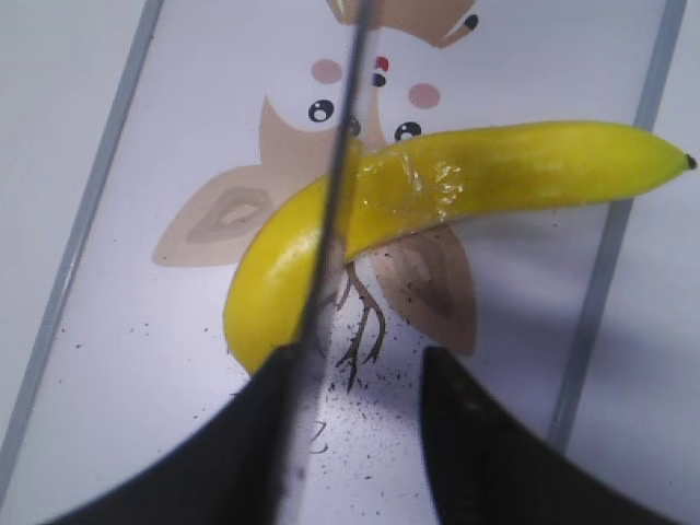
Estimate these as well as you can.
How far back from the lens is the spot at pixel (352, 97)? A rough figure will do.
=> approx. 227 millimeters
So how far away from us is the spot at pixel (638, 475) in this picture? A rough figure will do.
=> approx. 215 millimeters
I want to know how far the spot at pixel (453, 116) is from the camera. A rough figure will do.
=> approx. 224 millimeters
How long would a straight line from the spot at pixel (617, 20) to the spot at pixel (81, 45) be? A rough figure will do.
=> approx. 229 millimeters
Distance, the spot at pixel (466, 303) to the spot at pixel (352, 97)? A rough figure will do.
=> approx. 98 millimeters
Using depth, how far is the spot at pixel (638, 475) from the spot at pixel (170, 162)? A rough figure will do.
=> approx. 230 millimeters
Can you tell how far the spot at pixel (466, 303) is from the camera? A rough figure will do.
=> approx. 218 millimeters
